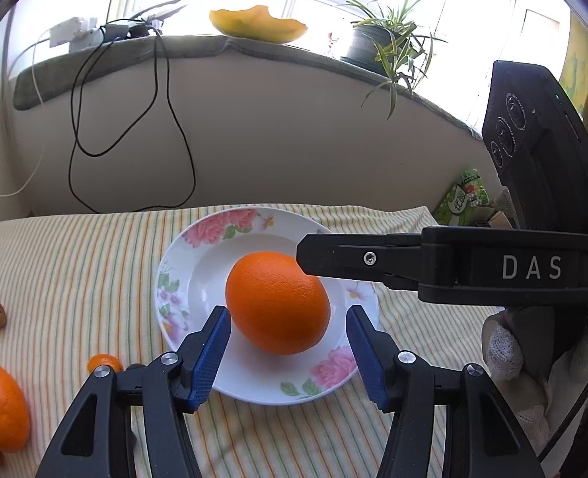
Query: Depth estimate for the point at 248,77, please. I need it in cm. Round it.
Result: about 33 cm
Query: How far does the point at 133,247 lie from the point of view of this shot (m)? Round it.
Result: about 0.20 m
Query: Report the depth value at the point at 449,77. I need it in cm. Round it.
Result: about 110 cm
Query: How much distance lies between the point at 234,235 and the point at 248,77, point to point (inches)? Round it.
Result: about 11 in
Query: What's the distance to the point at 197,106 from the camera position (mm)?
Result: about 334 mm
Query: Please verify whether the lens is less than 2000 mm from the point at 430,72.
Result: yep
